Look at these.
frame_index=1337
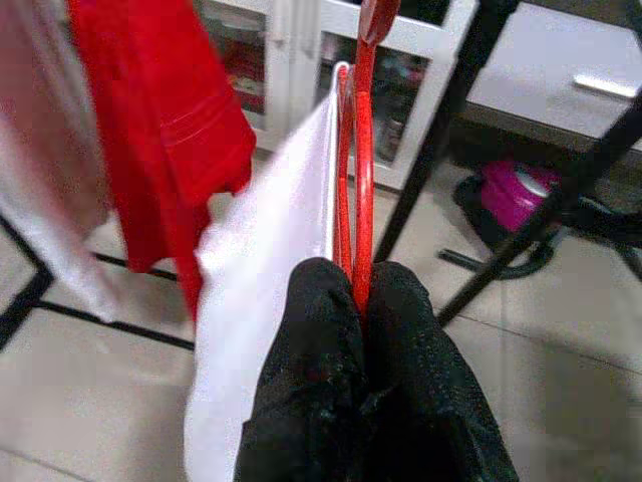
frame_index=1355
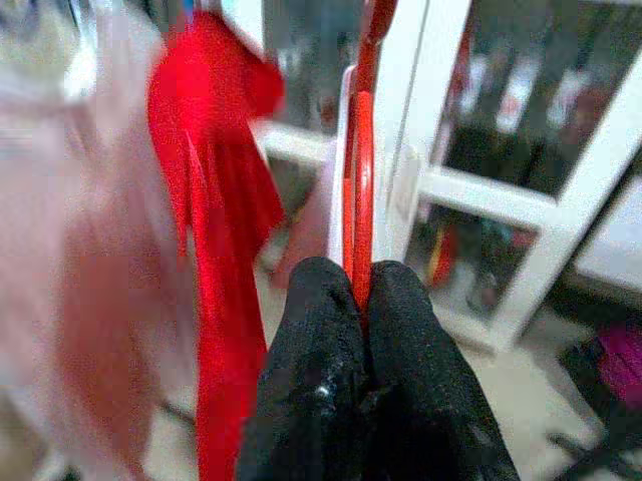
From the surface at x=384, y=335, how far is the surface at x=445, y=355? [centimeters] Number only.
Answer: 1.1
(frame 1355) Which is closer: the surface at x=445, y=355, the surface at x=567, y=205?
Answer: surface at x=445, y=355
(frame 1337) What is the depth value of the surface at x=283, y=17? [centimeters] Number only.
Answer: 87.2
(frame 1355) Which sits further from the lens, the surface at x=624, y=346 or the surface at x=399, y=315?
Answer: surface at x=624, y=346
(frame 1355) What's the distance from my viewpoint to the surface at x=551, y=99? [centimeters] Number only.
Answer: 67.2
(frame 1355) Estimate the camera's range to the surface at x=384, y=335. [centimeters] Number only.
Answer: 7.1
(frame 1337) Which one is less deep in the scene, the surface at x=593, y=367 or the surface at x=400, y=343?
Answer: surface at x=400, y=343
